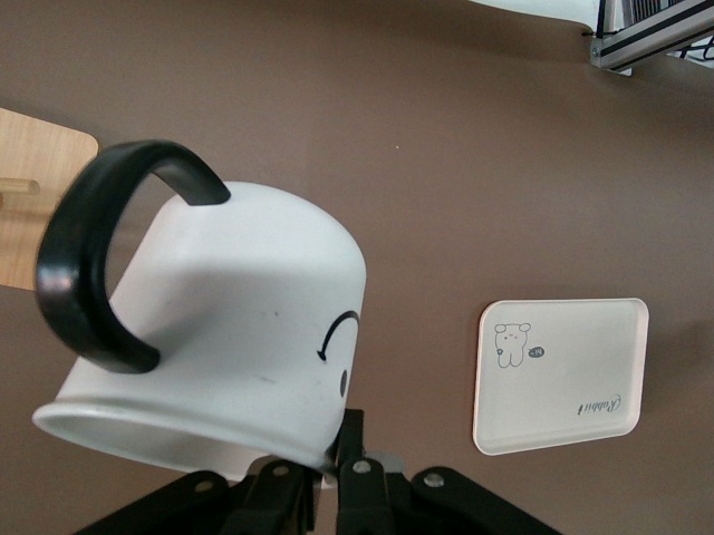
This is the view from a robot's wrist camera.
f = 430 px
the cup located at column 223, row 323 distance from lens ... 11.7 cm.
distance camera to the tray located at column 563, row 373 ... 63.9 cm.
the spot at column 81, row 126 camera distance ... 42.4 cm.
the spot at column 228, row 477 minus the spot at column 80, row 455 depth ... -28.6 cm.
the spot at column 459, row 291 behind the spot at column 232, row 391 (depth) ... 46.2 cm.
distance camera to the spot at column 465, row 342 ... 58.2 cm.
